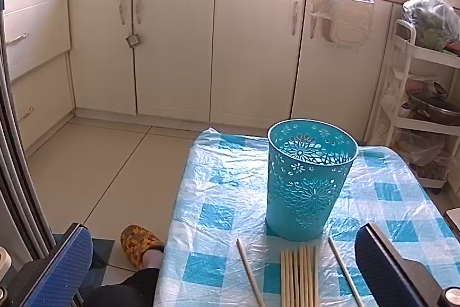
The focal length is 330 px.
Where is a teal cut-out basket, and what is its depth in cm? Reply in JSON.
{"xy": [298, 169], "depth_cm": 41.7}
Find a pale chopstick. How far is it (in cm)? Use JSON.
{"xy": [357, 298], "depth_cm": 38.4}
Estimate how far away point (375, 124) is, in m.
1.298
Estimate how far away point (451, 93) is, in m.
1.173
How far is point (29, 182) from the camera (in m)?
0.442
